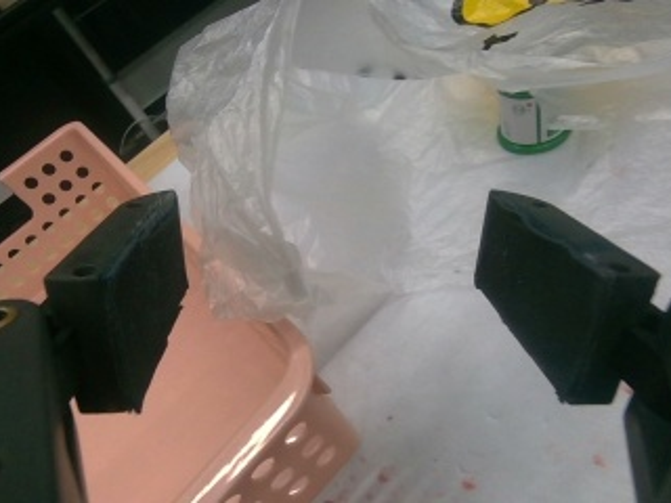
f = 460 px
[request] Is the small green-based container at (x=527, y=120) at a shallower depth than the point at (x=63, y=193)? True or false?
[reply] True
